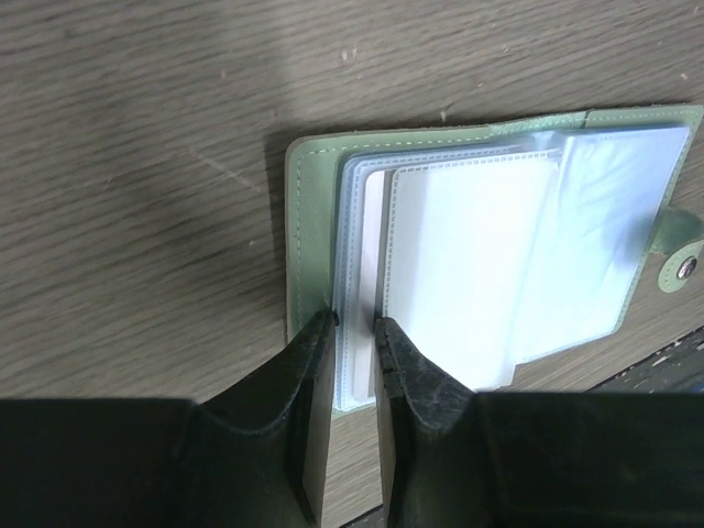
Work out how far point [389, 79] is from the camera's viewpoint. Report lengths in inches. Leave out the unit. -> 4.8
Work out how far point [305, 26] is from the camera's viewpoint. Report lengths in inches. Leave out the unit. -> 4.3
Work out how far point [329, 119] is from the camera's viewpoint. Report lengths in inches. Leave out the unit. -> 4.8
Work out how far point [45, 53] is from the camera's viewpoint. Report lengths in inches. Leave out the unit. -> 3.6
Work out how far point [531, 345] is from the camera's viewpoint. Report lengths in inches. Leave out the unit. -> 7.9
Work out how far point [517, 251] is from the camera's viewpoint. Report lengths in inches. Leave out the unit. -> 6.3
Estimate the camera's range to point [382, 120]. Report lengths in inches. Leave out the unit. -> 5.0
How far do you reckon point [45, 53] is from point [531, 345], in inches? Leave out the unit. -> 7.4
